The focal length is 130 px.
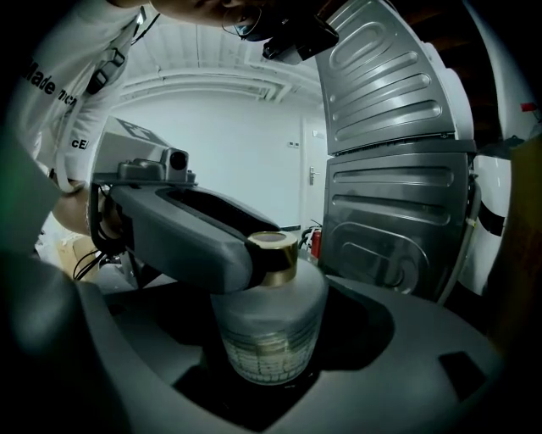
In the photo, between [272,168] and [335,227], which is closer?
[335,227]

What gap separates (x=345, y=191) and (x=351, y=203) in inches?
2.00

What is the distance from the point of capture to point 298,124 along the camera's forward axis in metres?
1.884

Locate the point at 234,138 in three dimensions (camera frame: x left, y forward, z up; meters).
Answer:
(0.541, 1.609, 1.069)

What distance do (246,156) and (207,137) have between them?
1.981ft

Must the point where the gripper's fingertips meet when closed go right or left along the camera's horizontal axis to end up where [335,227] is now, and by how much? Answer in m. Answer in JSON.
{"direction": "right", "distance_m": 0.260}

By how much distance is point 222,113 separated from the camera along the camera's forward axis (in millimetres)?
1462

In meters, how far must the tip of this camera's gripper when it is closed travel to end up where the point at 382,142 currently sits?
0.447

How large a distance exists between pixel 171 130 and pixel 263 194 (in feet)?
5.346

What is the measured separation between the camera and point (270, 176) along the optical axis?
190.4 cm

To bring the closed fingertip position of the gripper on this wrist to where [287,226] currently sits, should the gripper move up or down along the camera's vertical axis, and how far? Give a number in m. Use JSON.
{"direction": "down", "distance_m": 0.151}

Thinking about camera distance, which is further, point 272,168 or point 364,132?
point 272,168

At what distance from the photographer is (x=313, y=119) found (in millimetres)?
1955

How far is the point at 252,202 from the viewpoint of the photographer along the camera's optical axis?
1.881m

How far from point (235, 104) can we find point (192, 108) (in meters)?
0.607

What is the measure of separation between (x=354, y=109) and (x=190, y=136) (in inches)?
74.38

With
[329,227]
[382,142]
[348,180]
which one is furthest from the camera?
[329,227]

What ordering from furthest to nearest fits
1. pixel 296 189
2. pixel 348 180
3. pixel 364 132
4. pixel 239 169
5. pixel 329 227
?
1. pixel 296 189
2. pixel 239 169
3. pixel 329 227
4. pixel 348 180
5. pixel 364 132

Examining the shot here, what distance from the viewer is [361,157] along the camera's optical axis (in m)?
0.348

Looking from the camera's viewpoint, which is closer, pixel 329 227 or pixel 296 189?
pixel 329 227

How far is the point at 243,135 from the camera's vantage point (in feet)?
5.387

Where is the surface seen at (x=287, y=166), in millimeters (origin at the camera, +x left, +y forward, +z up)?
(-237, 1968, 768)

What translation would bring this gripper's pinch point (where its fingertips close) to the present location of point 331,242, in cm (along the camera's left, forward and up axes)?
(-25.4, 39.8, -6.2)

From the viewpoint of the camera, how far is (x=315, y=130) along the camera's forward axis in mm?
2010

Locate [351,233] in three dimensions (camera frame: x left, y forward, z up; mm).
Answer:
(-280, 415, -68)

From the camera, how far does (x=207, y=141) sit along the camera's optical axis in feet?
4.902

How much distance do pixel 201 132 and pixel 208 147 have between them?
9.59 inches
